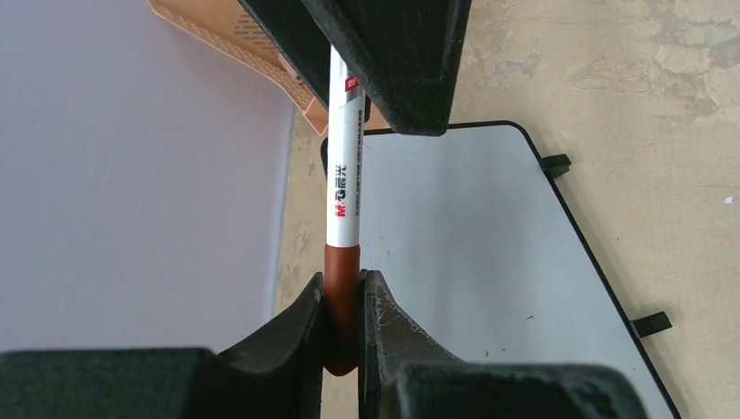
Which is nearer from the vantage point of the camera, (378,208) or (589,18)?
(378,208)

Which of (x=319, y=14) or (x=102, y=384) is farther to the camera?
(x=319, y=14)

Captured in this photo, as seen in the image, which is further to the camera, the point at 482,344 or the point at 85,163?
the point at 85,163

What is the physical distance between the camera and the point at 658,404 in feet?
0.906

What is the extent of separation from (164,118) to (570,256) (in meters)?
0.595

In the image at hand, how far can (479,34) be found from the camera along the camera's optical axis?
0.491 m

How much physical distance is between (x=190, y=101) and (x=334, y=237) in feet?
2.055

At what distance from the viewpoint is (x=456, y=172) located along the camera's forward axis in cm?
34.8

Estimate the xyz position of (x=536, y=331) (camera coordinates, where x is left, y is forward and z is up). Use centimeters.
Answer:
(-12.4, 28.6, -9.0)

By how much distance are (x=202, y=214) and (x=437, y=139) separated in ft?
1.446

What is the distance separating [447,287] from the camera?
29.0 centimetres

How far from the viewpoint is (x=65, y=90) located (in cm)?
52.1

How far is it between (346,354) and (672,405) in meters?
0.293

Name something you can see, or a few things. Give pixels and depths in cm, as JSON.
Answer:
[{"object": "whiteboard marker", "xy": [343, 184], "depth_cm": 11.3}]

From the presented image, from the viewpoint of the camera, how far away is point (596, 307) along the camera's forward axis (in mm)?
306

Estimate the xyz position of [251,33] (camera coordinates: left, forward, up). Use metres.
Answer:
(0.212, 0.704, 0.317)

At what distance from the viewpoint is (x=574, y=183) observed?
37.7cm

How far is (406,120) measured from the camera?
0.084 metres
